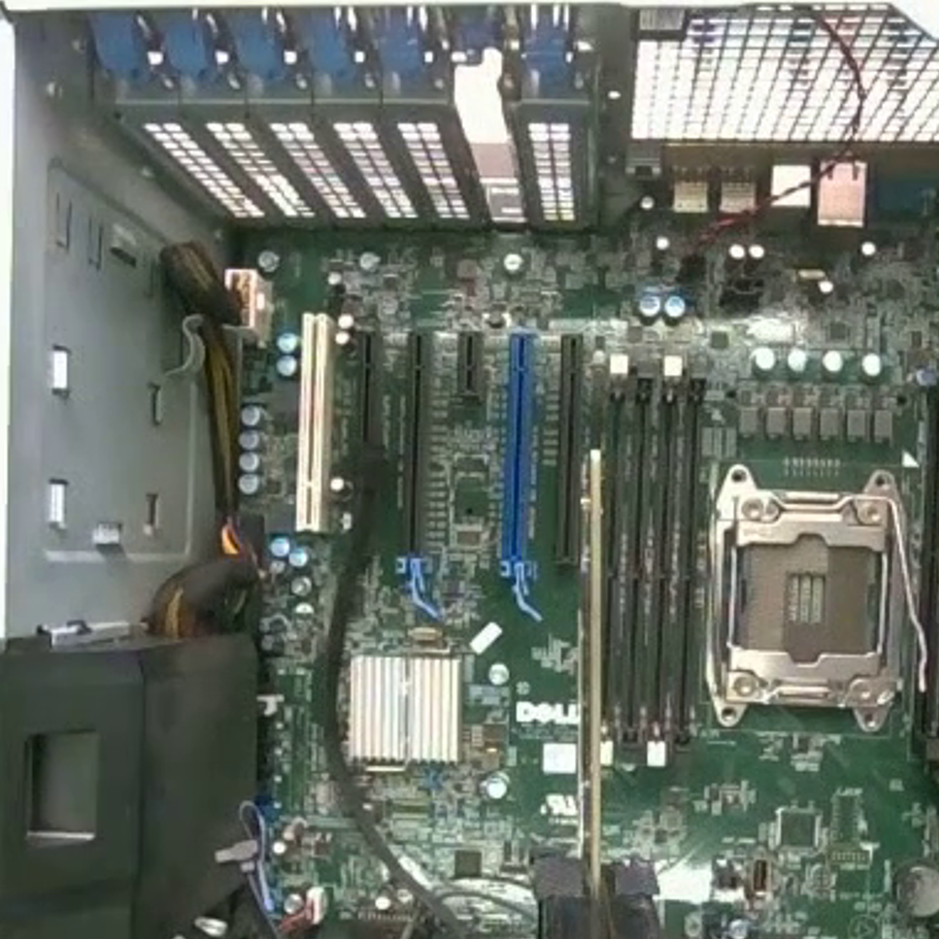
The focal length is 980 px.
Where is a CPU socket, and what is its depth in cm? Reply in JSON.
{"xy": [806, 581], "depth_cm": 38.3}
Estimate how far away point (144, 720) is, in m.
0.286
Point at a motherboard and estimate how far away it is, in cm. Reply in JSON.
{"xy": [806, 404], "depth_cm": 38.2}
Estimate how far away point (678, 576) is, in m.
0.387
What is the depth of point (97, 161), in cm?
29.4
